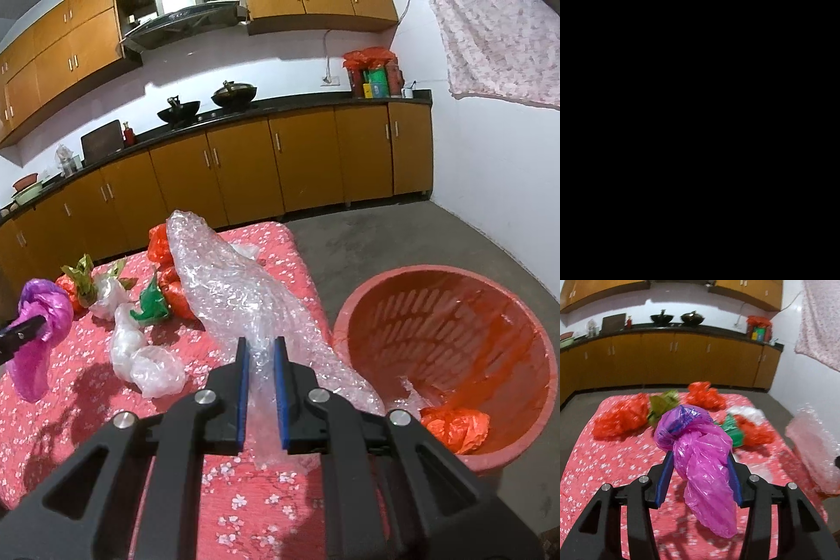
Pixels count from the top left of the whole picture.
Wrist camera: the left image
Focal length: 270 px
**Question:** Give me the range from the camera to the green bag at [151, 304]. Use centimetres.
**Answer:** 28.0

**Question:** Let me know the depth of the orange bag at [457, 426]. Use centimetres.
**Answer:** 23.0

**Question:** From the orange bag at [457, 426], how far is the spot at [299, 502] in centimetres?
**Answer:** 22.5

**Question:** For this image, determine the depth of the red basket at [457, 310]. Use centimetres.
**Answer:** 32.8

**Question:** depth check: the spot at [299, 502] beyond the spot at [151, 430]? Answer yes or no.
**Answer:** Yes.

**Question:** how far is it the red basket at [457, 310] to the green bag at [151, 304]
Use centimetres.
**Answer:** 41.6

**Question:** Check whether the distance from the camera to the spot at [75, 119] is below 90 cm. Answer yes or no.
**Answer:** No.

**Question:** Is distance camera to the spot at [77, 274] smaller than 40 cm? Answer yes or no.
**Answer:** Yes.

